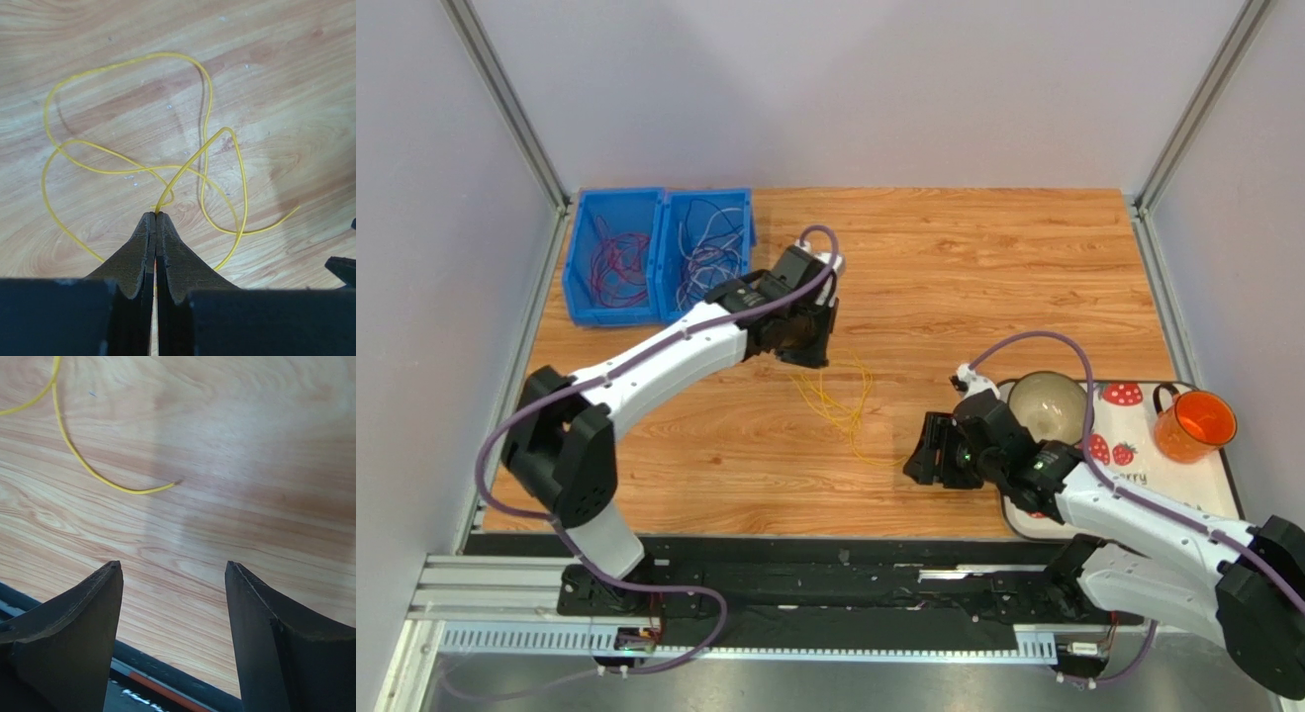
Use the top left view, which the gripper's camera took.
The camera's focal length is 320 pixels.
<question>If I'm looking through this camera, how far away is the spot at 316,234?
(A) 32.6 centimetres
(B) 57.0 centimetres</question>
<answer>(A) 32.6 centimetres</answer>
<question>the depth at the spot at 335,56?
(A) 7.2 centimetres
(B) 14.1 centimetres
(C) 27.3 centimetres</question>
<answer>(C) 27.3 centimetres</answer>
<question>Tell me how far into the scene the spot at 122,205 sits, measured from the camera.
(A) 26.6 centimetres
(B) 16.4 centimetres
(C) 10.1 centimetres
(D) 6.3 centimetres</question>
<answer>(A) 26.6 centimetres</answer>
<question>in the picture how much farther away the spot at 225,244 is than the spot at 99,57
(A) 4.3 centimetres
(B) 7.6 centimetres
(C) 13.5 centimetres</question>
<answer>(B) 7.6 centimetres</answer>
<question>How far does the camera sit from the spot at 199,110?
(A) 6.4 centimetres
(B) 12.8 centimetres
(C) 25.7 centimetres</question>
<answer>(C) 25.7 centimetres</answer>
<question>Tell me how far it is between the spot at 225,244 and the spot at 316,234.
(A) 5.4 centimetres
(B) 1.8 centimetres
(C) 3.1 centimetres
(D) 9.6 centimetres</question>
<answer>(D) 9.6 centimetres</answer>
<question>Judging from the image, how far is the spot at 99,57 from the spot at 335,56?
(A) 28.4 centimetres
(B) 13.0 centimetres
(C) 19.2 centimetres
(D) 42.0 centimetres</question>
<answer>(C) 19.2 centimetres</answer>
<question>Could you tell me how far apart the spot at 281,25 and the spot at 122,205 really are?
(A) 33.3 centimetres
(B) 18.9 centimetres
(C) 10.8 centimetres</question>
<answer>(B) 18.9 centimetres</answer>
